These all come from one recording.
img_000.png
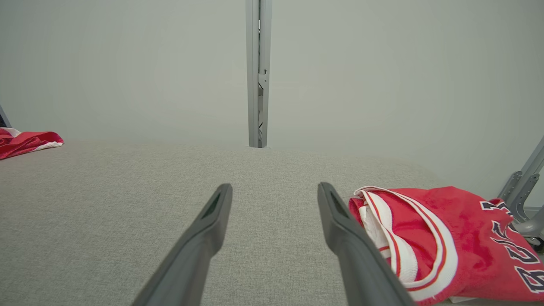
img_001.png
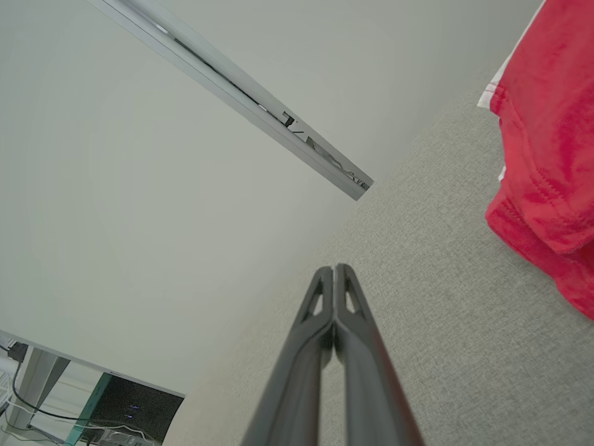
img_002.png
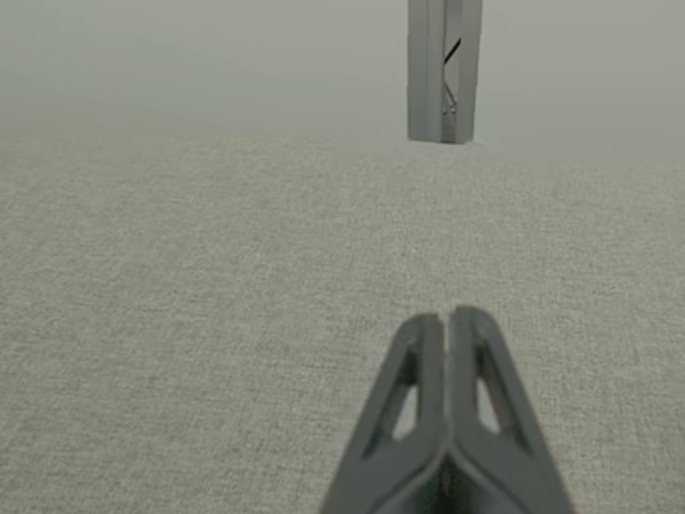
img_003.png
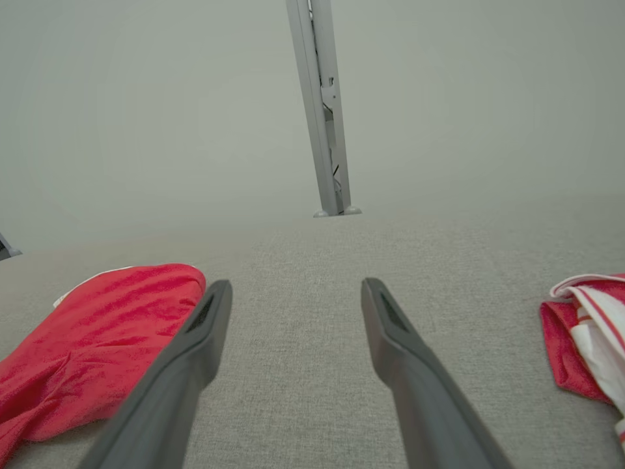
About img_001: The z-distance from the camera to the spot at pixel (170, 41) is 0.508 m.
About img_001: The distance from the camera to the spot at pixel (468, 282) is 0.184 m.
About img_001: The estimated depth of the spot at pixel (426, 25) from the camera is 0.535 m.
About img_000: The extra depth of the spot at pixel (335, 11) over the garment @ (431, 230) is 0.350 m.
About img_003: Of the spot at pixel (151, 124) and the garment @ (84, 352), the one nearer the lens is the garment @ (84, 352).
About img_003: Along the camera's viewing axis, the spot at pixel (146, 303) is 0.252 m out.
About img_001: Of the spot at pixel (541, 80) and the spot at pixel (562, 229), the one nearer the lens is the spot at pixel (562, 229).
